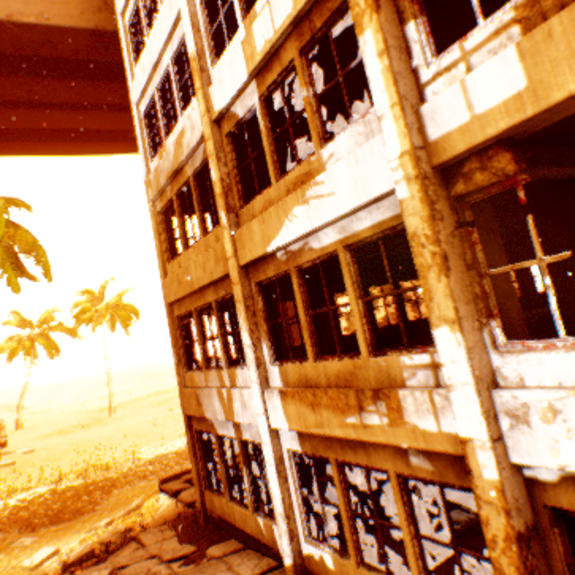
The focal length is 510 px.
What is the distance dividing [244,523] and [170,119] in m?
11.2

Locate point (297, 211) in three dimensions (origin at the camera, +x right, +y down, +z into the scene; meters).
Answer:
(0.13, -1.20, 7.73)

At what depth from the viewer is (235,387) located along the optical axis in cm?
1098

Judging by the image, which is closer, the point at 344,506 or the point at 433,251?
the point at 433,251

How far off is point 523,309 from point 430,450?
55.1ft

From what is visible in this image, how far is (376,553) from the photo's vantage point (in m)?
9.32

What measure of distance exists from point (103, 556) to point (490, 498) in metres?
12.2

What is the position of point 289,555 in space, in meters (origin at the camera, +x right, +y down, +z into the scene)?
(-0.01, 4.65, 9.36)

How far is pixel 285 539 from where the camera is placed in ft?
30.8

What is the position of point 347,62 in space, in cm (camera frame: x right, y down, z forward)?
(111, -424, 926)

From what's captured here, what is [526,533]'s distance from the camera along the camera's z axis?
512 centimetres

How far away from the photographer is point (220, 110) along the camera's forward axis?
953 cm

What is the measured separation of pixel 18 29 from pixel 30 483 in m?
17.9

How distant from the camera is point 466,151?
5.01 meters

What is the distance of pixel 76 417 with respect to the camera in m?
45.8

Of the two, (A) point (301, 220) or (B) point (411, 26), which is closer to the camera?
(B) point (411, 26)

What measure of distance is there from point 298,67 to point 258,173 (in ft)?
24.1

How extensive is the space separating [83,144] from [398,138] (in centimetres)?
2539

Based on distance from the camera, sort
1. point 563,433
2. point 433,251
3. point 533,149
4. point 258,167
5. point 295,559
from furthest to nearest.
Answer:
point 258,167 > point 295,559 > point 533,149 > point 433,251 > point 563,433

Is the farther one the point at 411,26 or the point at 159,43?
the point at 159,43

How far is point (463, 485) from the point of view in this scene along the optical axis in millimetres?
5898

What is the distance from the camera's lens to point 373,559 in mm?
9115

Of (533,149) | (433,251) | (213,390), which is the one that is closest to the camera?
(433,251)
